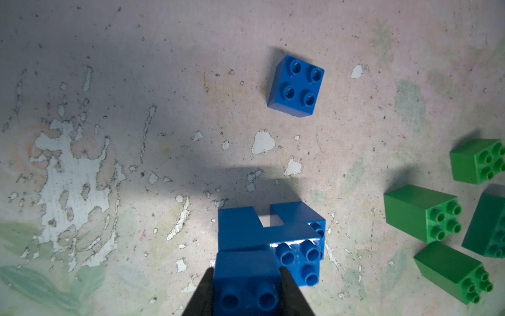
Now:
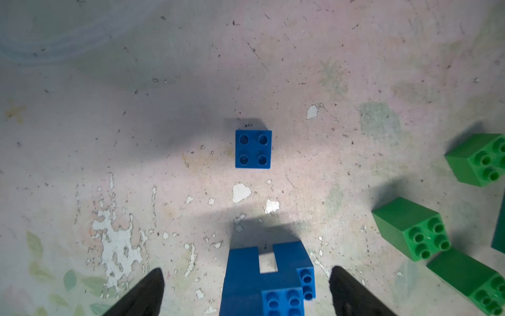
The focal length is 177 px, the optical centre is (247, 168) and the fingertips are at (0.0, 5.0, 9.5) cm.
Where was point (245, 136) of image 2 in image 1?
[299, 63]
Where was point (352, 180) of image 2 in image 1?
[375, 157]
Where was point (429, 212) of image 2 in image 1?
[447, 196]
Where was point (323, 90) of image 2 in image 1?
[372, 52]
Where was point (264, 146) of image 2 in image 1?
[315, 84]
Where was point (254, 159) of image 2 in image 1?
[300, 97]
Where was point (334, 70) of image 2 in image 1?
[386, 34]
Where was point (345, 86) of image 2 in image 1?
[391, 56]
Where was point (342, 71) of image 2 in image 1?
[393, 39]
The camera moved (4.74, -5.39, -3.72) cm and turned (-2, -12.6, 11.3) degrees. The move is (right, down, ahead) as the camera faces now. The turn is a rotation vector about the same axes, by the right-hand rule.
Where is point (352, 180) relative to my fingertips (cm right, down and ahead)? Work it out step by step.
Same point in image 1: (375, 157)
Lens distortion: small
Without the rotation = (375, 157) rotated by (2, 12.6, -11.3) degrees = (441, 113)
Shift in x = 441 - 352 = 89 px
Pixels from centre = 441 - 247 = 194 px
Depth = (focal length * move right - pixels from centre * move ahead) / shift = (177 * 4.74 - 194 * (-3.72)) / 89 = (838.98 - (-721.68)) / 89 = 1560.66 / 89 = 17.5 cm
Right of the camera = (x - centre x) * depth / focal length = (352 - 247) * 17.5 / 177 = 10.4 cm
Down from the camera = (y - centre y) * depth / focal length = (180 - 168) * 17.5 / 177 = 1.2 cm
From the fingertips = (right, down, depth) - fingertips = (10.4, 1.2, 17.5) - (0.0, 5.0, 9.5) = (10.4, -3.8, 8.0) cm
Would the fingertips close on that exact spot? no
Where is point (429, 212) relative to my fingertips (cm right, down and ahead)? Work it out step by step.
Same point in image 1: (447, 196)
Lens distortion: small
Without the rotation = (447, 196) rotated by (2, 12.6, -11.3) degrees = (569, 140)
Shift in x = 569 - 429 = 140 px
Pixels from centre = 569 - 247 = 322 px
Depth = (focal length * move right - pixels from centre * move ahead) / shift = (177 * 4.74 - 322 * (-3.72)) / 140 = (838.98 - (-1197.84)) / 140 = 2036.82 / 140 = 14.5 cm
Right of the camera ≈ 15.0 cm
Down from the camera ≈ 3.3 cm
From the fingertips = (right, down, depth) - fingertips = (15.0, 3.3, 14.5) - (0.0, 5.0, 9.5) = (15.0, -1.7, 5.0) cm
Would the fingertips close on that exact spot? no
